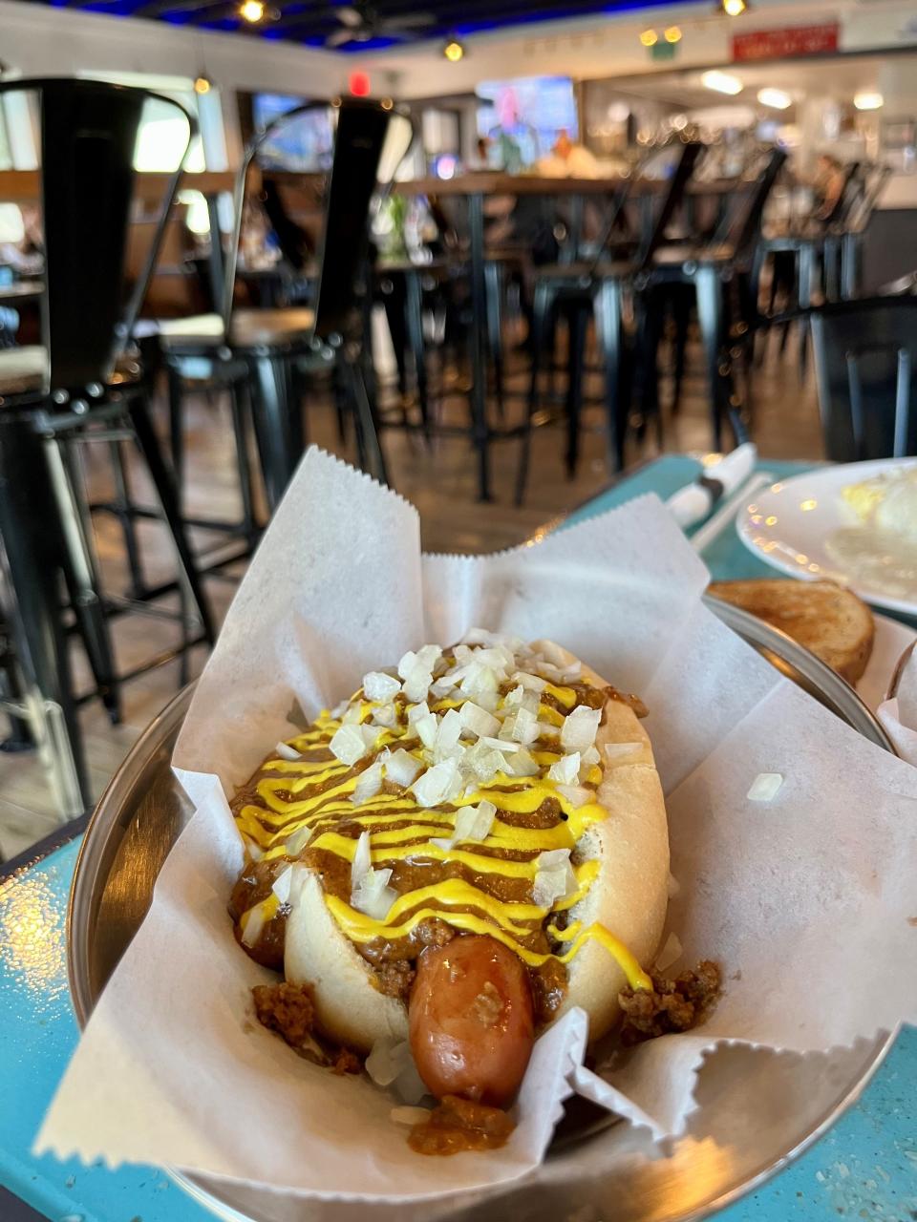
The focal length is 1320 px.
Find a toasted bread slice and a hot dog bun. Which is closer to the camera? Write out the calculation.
Toasted bread slice: pixel (811, 618), depth ≈ 54.1 cm
Hot dog bun: pixel (603, 902), depth ≈ 36.0 cm
Comparison: 36.0 < 54.1
Answer: hot dog bun
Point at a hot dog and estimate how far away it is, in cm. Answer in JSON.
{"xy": [458, 859], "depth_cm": 36.4}
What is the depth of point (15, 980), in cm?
40.7
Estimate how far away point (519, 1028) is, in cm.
33.8
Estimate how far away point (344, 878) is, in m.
0.367
